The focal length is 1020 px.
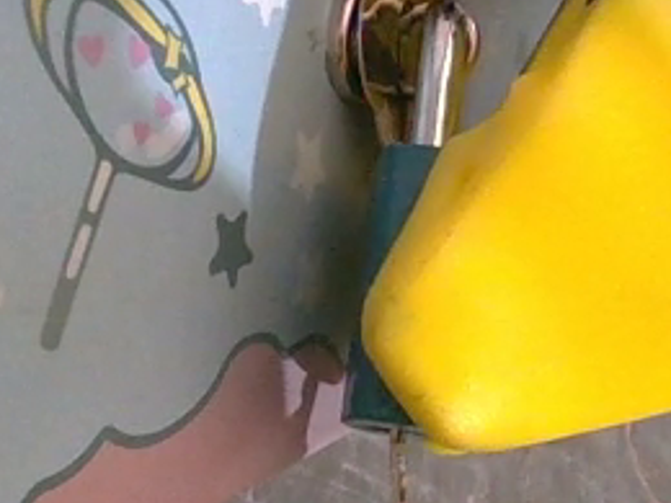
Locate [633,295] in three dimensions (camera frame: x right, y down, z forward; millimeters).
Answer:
(24, 4, 82)

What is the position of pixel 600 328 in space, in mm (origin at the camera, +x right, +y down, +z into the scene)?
(22, 7, 84)

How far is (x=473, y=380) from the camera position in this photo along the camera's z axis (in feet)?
0.296

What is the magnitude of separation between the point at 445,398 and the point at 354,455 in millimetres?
180

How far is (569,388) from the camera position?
0.285 ft

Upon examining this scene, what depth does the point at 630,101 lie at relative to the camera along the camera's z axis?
0.079 meters

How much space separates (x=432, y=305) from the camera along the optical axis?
0.296 feet

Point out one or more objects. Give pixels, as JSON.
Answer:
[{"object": "tiny dark blue padlock", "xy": [398, 236]}]

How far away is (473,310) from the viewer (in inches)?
3.49

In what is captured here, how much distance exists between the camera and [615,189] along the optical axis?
0.081 metres

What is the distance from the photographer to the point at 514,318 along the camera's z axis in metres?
0.087

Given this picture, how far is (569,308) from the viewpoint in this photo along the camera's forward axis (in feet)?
0.278
